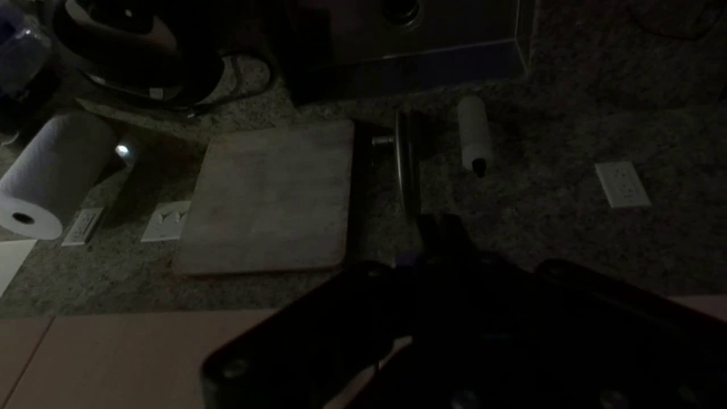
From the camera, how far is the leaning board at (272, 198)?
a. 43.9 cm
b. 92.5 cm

b. 92.5 cm

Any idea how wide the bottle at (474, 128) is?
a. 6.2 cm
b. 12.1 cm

a. 6.2 cm

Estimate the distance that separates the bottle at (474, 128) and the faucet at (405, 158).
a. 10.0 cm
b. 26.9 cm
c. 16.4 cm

b. 26.9 cm

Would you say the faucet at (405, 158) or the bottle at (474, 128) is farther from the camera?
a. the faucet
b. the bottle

b. the bottle

